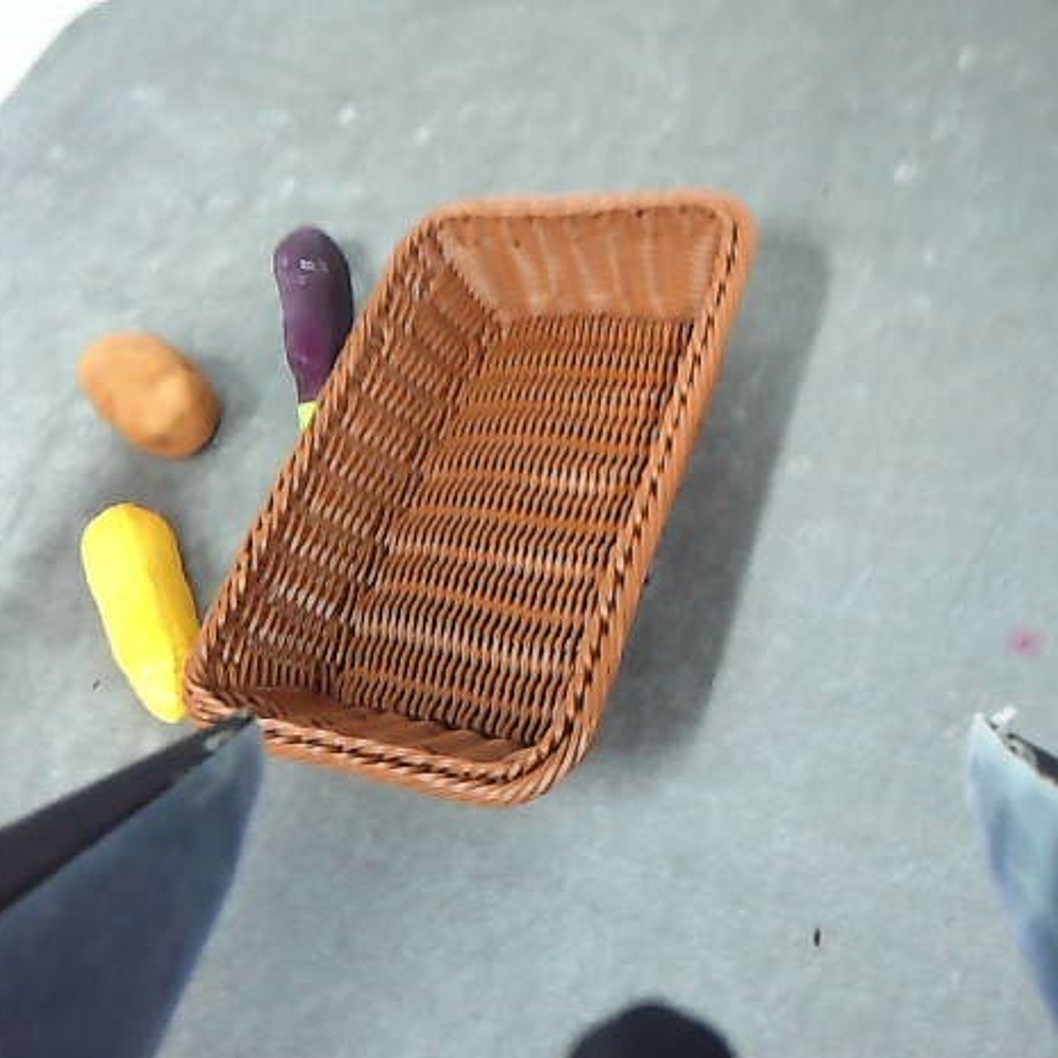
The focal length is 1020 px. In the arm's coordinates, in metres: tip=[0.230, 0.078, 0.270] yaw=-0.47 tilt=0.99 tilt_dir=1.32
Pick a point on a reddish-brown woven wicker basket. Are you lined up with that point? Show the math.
Reddish-brown woven wicker basket: at (422, 613)
Spot straight below the gripper: (880, 1040)
Error right in the image ≈ -0.178 m
Error up in the image ≈ 0.176 m
Image right, in the arm's axes = (cos(yaw), sin(yaw)) = (cos(-0.47), sin(-0.47)) = (0.892, -0.453)
Image up, in the arm's axes = (-sin(yaw), cos(yaw)) = (0.453, 0.892)
Move = error right · image right + error up · image up = -0.178 · (0.892, -0.453) + 0.176 · (0.453, 0.892) = (-0.079, 0.238) m
Goal = tip + move = (0.230, 0.078) + (-0.079, 0.238) = (0.151, 0.316) m
Length of the move = √((-0.079)² + 0.238²) = 0.251 m
Lined up (within 0.02 m)? 0.251 ≥ 0.02, so no
